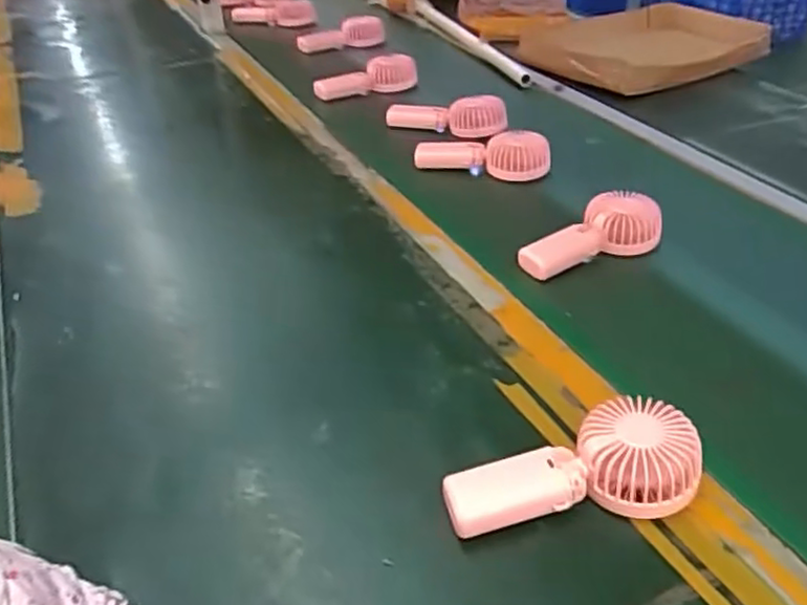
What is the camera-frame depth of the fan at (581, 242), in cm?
79.1
